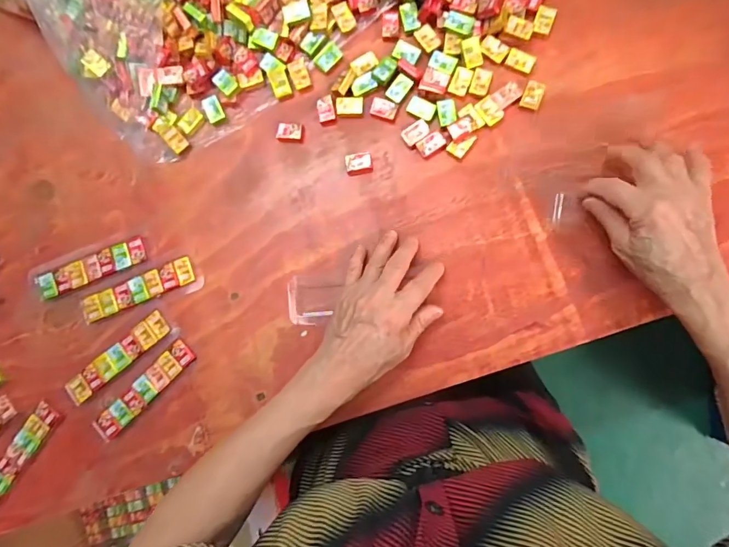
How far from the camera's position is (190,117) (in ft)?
1.463

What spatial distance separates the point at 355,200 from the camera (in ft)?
1.390

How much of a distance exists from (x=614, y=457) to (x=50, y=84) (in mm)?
1226

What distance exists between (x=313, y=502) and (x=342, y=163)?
29.9cm

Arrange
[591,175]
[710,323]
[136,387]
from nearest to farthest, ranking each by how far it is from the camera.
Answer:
[710,323]
[591,175]
[136,387]

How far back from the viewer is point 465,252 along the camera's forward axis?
1.330 feet

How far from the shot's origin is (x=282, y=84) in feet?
1.411

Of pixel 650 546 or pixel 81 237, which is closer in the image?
pixel 650 546

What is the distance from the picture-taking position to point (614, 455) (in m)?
0.988

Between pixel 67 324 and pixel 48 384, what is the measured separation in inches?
2.70

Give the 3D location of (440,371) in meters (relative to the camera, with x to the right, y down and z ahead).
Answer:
(0.071, 0.091, 0.402)

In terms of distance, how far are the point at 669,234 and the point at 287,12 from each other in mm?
385

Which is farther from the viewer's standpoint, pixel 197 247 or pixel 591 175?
pixel 197 247

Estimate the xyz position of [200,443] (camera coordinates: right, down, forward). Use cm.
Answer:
(-16.0, 16.6, 43.2)

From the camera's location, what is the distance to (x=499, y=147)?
40.1cm

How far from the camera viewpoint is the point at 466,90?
0.405m

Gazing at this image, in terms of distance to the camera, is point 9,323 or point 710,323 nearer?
point 710,323

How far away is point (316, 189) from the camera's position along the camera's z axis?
16.96 inches

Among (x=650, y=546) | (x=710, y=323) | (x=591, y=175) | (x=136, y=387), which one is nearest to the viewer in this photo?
(x=650, y=546)

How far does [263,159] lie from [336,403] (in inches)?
9.82

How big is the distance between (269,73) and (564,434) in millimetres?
478

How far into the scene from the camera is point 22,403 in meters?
0.467

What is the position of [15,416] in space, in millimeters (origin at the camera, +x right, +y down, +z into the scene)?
(-354, 145, 455)
